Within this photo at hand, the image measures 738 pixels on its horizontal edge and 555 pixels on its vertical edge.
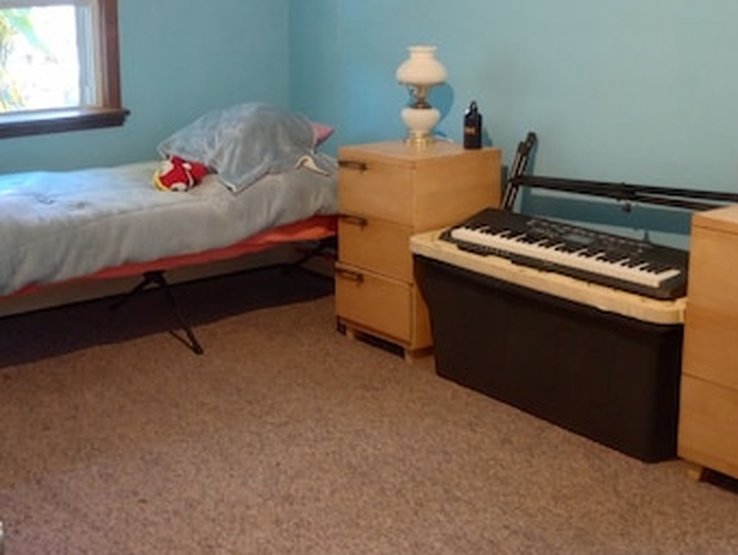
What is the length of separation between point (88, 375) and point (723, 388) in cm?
217

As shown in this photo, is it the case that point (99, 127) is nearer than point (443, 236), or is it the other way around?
point (443, 236)

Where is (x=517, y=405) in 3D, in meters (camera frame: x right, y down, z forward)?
(0.50, 0.43, 3.59)

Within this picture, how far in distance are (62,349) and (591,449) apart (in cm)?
206

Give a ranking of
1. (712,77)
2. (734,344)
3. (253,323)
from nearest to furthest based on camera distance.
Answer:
(734,344) < (712,77) < (253,323)

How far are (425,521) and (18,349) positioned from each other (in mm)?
2003

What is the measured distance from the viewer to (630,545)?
109 inches

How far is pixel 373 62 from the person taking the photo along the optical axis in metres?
4.72

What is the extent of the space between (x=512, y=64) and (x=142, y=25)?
174cm

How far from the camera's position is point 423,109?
13.2ft

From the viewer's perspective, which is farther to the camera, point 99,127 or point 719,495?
point 99,127

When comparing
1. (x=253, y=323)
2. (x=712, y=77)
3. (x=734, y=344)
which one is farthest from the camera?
(x=253, y=323)

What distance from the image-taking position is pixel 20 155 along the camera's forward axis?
442cm

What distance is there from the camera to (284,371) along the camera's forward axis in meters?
3.88

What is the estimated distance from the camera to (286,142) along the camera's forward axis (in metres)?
4.24

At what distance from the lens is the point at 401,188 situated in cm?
385

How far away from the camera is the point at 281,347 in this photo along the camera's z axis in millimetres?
4127

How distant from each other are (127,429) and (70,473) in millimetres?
326

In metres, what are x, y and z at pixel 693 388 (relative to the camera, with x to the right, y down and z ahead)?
(0.92, 0.31, 3.08)

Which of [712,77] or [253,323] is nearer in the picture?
[712,77]

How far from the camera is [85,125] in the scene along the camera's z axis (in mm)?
4560

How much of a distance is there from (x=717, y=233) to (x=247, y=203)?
178cm

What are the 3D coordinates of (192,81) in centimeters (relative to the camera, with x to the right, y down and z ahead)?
(-85, -95, 487)
